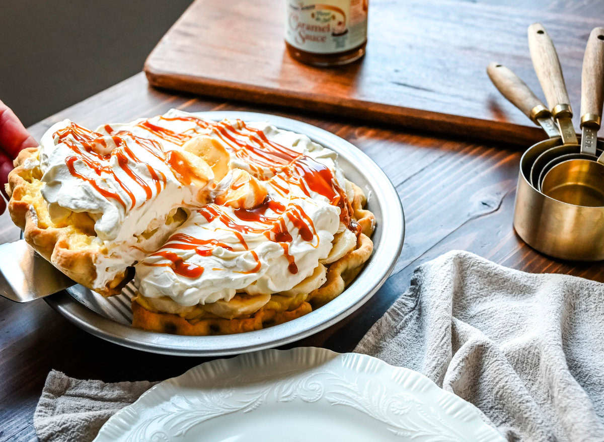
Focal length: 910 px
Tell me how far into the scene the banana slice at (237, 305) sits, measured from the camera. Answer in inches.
roughly 22.5 inches
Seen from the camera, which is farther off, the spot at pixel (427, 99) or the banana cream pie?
the spot at pixel (427, 99)
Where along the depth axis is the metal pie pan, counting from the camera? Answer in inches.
roughly 22.1 inches
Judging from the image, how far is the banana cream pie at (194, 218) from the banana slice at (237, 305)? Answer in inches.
roughly 2.7 inches
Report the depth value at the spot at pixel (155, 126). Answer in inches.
roughly 26.2 inches
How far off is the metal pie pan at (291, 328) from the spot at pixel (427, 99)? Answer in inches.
roughly 13.4 inches
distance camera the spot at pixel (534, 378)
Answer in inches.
roughly 23.1 inches
